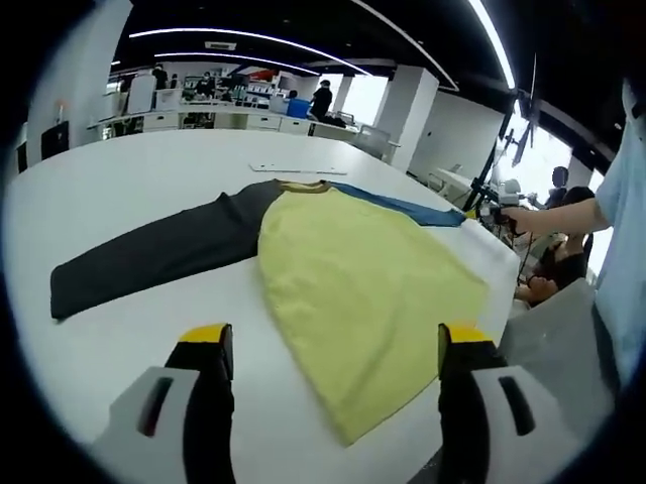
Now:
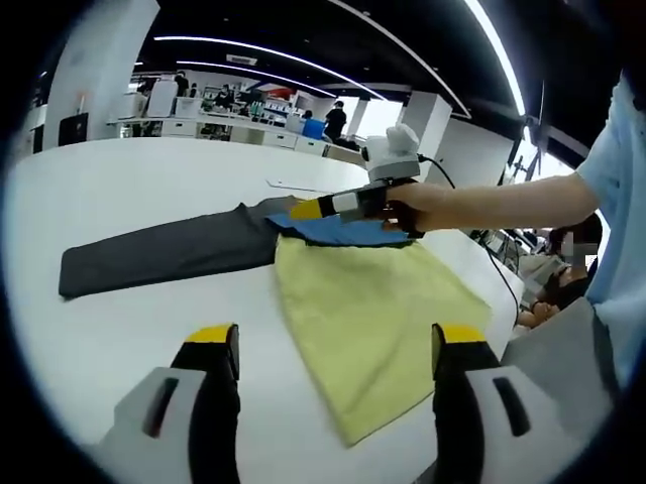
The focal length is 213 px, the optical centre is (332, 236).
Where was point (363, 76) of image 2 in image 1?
[346, 52]
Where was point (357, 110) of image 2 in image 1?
[342, 87]
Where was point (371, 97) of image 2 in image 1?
[356, 73]
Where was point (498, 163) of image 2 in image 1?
[488, 136]
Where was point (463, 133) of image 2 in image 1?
[451, 106]
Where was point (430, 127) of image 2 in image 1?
[417, 101]
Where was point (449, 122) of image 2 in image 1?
[436, 95]
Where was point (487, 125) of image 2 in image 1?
[475, 98]
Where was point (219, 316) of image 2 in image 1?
[205, 317]
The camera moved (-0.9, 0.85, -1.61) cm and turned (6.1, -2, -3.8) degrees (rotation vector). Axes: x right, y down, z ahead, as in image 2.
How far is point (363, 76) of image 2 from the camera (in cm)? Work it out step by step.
In image 1: (346, 52)
Lens distortion: too large to triangulate
Depth ~ 418.4 cm
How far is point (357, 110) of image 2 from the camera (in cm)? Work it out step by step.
In image 1: (342, 87)
Lens distortion: too large to triangulate
Depth ~ 571.1 cm
